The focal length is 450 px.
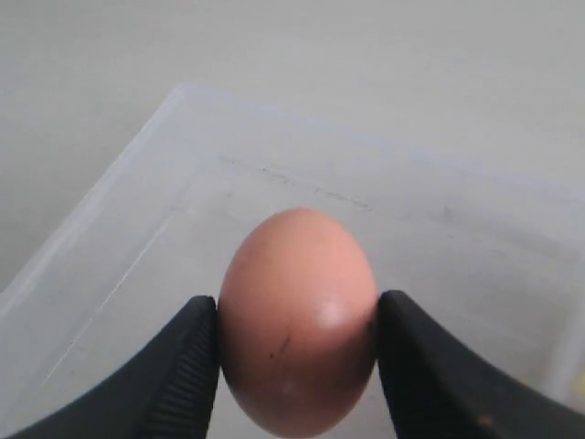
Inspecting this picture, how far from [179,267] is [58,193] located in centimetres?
12.6

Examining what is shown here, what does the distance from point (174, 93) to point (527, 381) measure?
23.6cm

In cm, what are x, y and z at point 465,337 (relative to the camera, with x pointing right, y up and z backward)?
(8.5, -6.6, -22.2)

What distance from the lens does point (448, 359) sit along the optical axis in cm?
8.3

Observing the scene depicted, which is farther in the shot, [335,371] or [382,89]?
[382,89]

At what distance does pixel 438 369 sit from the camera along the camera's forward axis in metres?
0.080

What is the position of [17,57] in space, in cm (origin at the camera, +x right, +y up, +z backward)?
(-26.7, 14.1, -44.4)

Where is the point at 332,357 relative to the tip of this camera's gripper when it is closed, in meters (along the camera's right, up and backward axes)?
(0.008, -0.001, 0.019)

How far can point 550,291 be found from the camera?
22.4 cm

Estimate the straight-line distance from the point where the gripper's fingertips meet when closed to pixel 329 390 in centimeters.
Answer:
2.1

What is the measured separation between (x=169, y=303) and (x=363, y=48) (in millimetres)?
228

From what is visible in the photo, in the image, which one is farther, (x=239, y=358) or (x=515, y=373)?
(x=515, y=373)

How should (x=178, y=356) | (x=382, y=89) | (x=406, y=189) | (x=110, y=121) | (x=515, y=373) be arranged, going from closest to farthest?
(x=178, y=356), (x=515, y=373), (x=406, y=189), (x=382, y=89), (x=110, y=121)

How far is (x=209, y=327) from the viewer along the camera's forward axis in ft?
0.352

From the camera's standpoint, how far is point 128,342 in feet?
0.853

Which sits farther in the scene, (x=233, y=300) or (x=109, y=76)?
(x=109, y=76)

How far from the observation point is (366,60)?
0.334 metres

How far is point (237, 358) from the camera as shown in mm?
106

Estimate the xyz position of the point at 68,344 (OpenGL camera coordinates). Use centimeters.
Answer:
(-13.1, -8.4, -26.8)

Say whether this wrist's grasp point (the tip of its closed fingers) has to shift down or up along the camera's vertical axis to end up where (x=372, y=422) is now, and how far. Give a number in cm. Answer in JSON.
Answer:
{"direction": "down", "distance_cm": 6.9}

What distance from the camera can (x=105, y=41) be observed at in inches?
16.64

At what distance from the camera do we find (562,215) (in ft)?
0.766

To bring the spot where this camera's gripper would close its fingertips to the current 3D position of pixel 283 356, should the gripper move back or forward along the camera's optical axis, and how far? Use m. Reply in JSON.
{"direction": "back", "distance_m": 0.019}

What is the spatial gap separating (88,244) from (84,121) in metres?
0.153

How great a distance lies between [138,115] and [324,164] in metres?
0.165

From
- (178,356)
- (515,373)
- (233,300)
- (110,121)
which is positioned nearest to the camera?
(178,356)

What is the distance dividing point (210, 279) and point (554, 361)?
0.181 meters
